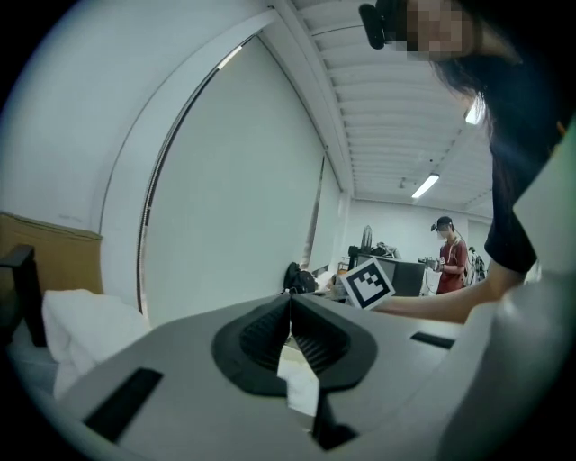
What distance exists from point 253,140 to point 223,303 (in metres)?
0.984

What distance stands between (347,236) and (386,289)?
12.506 ft

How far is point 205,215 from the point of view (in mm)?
545

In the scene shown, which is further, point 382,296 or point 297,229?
point 297,229

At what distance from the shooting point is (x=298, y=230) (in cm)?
148.5

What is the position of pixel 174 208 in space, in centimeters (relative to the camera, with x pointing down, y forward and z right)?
(-7.5, 41.2, -42.5)

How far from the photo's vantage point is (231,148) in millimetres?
612

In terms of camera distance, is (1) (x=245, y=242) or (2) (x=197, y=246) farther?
(1) (x=245, y=242)

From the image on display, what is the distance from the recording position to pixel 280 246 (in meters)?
1.197

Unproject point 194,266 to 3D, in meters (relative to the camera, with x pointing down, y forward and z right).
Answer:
(0.168, 0.513, -0.412)

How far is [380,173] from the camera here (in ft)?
8.526

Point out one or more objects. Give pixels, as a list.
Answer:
- sink towel (85, 329)

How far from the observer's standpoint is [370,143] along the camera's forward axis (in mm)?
1876

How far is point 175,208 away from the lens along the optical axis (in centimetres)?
41.8

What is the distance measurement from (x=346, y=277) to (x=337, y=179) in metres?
3.033

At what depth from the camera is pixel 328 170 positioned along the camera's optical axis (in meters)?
2.164

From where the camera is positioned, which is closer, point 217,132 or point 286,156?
point 217,132

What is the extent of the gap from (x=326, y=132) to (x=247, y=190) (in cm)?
161.3
